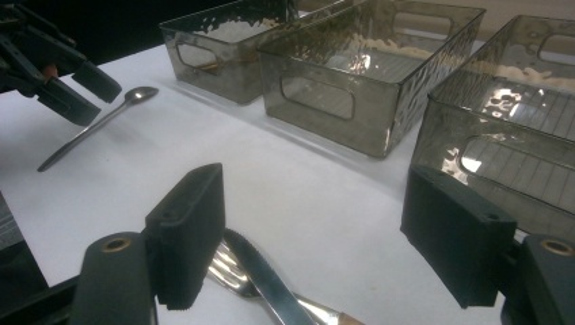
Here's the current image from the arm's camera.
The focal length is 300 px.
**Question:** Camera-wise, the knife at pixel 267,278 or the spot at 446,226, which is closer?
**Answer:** spot at 446,226

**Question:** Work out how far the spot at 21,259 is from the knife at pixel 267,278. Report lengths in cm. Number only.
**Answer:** 19.8

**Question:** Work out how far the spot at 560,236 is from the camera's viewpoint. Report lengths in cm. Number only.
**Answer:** 18.6

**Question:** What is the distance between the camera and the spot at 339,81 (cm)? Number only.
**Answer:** 24.9

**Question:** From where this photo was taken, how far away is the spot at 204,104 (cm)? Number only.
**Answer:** 37.0

